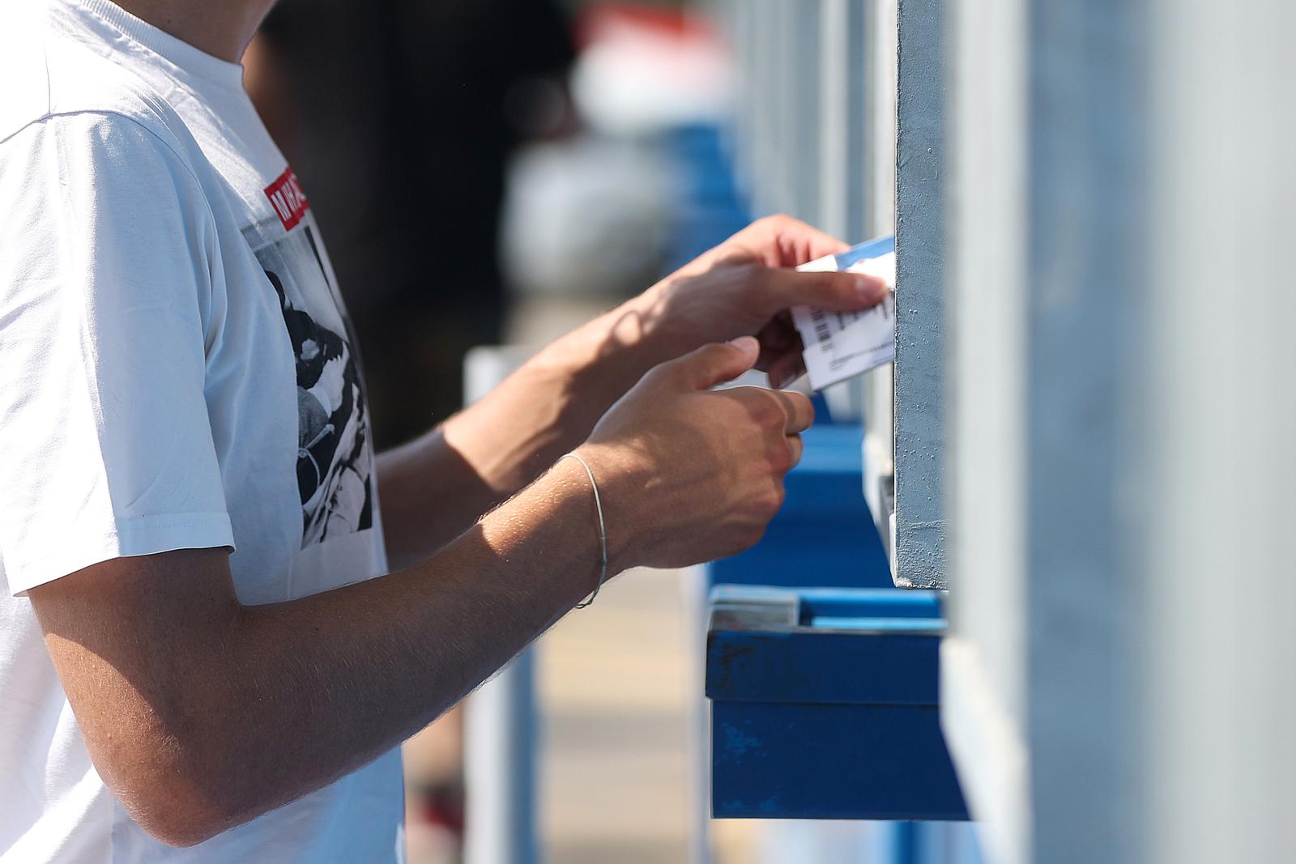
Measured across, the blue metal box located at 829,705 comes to 0.162 m.
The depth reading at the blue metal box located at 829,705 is 1.099 m.
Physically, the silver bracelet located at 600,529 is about 0.066 m in length.
